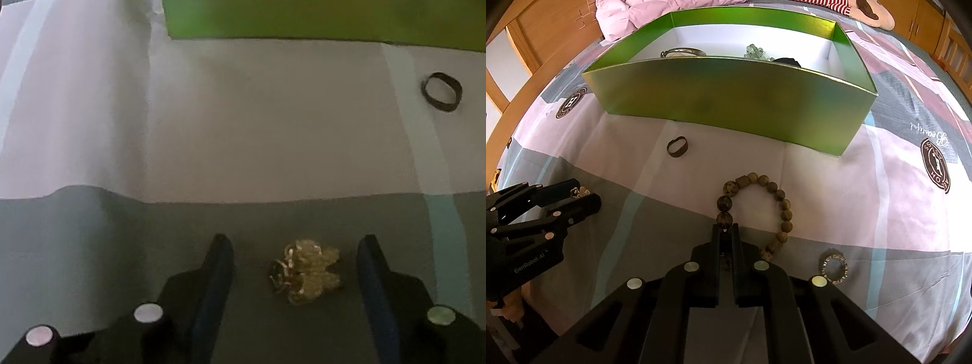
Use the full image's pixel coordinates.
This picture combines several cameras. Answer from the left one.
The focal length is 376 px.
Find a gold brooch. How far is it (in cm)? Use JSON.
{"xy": [305, 270], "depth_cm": 11.4}
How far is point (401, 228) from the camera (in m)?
0.135
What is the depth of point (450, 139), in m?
0.156
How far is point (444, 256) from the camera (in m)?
0.131
